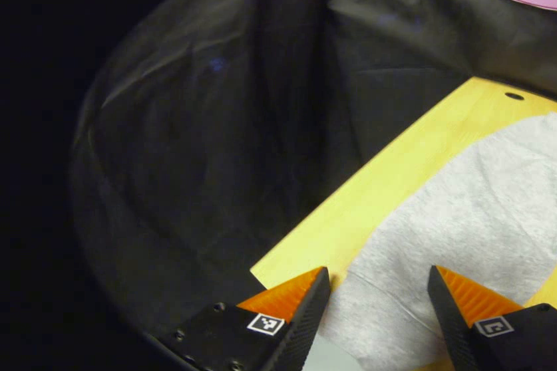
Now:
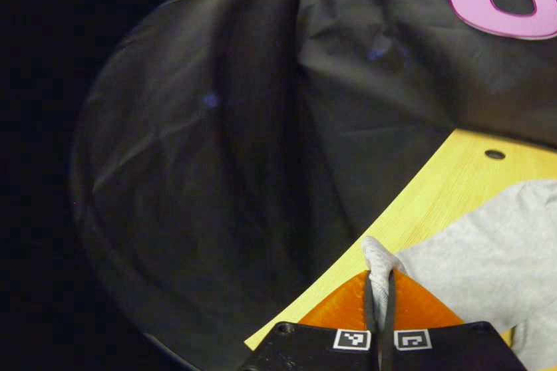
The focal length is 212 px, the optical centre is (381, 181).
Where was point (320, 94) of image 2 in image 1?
[347, 34]
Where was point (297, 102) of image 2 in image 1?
[324, 39]
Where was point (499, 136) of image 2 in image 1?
[515, 86]
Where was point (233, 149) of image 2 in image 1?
[264, 67]
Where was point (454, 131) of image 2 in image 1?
[472, 78]
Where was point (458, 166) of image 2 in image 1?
[479, 103]
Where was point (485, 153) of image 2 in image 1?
[505, 94]
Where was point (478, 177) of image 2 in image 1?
[501, 110]
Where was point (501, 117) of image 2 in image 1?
[517, 69]
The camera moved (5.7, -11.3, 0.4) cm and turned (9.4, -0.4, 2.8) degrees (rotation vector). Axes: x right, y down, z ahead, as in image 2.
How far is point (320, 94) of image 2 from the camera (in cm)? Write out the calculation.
Match in image 1: (347, 34)
Lens distortion: too large to triangulate
Depth by eye: about 54.4 cm
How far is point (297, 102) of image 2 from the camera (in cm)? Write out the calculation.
Match in image 1: (324, 39)
Lens distortion: too large to triangulate
Depth by eye: about 51.9 cm
